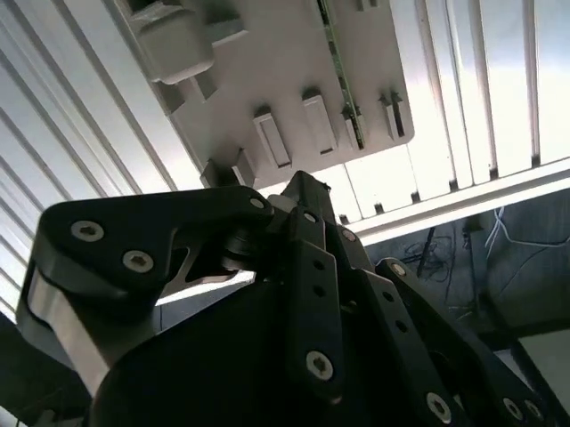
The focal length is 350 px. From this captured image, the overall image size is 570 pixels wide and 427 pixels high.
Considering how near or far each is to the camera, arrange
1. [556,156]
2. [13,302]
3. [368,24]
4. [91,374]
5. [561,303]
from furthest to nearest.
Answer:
1. [561,303]
2. [13,302]
3. [556,156]
4. [368,24]
5. [91,374]

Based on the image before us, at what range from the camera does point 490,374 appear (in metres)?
0.088

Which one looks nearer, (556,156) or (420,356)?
(420,356)

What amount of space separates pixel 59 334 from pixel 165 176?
1.030 feet

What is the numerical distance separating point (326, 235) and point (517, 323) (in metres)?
1.889

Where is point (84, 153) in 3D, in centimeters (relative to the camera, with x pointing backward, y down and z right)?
(-36.2, -5.9, -20.6)

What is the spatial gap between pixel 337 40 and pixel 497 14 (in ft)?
0.429

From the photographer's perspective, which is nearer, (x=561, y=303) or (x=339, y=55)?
(x=339, y=55)

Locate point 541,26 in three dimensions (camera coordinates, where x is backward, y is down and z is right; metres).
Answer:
(-0.287, -0.152, 0.212)

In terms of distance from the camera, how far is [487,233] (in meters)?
1.361

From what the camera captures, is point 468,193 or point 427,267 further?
point 427,267

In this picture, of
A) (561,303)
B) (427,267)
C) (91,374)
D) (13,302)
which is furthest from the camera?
(561,303)

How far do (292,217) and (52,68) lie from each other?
320mm

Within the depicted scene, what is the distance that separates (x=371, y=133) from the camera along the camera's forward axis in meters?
0.333

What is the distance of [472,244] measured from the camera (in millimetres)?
1388

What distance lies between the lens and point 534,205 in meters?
1.297

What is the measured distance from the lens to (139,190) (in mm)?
385

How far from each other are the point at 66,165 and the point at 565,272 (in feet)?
5.932

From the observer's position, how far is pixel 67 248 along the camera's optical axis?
0.228 feet

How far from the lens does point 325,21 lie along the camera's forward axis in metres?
0.270

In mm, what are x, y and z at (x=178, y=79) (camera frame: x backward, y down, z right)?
(-185, -69, -55)

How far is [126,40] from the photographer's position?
0.306 m

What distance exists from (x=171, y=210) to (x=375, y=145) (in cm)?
28.0
